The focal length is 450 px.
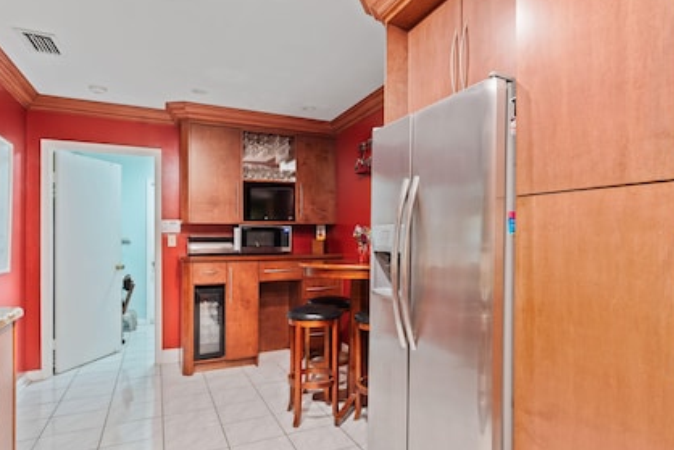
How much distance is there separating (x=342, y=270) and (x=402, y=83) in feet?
4.03

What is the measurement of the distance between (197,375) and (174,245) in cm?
126

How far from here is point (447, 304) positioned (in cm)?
155

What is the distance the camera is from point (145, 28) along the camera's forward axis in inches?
110

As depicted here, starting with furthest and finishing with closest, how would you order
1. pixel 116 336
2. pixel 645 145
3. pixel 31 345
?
pixel 116 336 → pixel 31 345 → pixel 645 145

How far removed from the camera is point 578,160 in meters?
1.14

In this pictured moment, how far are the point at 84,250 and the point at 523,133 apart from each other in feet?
14.1

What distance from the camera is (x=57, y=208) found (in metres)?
4.16

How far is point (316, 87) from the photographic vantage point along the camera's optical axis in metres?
3.74

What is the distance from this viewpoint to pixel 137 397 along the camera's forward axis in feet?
11.6

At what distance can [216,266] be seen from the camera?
4.21 m

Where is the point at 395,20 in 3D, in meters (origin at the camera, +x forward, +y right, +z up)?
(2.16, 0.29, 0.98)

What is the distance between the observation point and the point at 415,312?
170cm

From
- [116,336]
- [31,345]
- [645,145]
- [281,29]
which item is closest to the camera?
[645,145]

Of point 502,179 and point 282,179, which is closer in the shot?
point 502,179

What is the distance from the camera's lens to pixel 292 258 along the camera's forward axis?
4418mm

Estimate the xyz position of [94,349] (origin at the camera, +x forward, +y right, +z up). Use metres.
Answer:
(4.53, -2.31, -1.21)

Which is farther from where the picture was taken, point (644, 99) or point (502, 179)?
point (502, 179)

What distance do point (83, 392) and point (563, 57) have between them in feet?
13.1

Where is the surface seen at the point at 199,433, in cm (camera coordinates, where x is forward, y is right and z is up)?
(285, -85, -131)

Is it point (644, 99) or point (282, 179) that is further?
point (282, 179)

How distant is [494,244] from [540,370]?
0.40m

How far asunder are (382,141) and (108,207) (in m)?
3.79
